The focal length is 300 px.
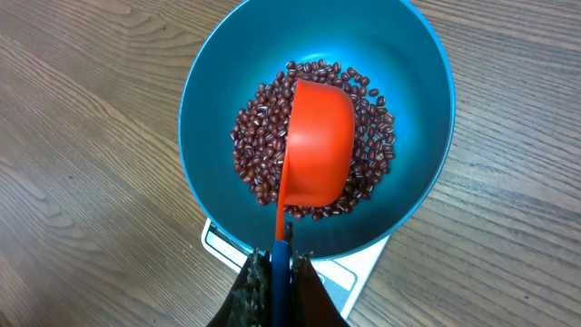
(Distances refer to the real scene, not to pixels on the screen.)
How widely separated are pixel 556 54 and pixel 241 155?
0.24 meters

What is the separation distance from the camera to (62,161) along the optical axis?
40.1cm

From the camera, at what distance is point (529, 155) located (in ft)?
0.69

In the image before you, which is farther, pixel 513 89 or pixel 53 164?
pixel 53 164

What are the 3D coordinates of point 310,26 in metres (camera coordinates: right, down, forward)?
(0.016, -0.097, 0.210)

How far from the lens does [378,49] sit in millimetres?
197

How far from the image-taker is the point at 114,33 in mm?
383

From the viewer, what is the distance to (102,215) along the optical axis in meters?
0.36

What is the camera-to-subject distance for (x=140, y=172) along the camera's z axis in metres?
0.35

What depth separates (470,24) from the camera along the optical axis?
0.760 ft

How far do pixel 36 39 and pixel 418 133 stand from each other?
558 mm

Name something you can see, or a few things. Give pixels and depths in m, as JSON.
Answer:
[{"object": "deep blue bowl", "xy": [218, 74], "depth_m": 0.214}, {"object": "orange plastic scoop", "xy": [317, 141], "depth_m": 0.146}, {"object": "beans", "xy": [254, 155], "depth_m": 0.225}, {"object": "white scale", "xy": [349, 271], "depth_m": 0.231}, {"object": "wooden tabletop", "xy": [82, 182], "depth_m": 0.383}]

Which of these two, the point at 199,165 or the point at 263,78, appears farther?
the point at 263,78

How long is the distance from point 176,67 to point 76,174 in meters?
0.20

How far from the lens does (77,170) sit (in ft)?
1.27

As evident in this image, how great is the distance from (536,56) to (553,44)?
1.2 centimetres

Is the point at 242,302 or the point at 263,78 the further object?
the point at 263,78

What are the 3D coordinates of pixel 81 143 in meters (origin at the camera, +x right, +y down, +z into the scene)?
(-0.276, -0.025, 0.390)
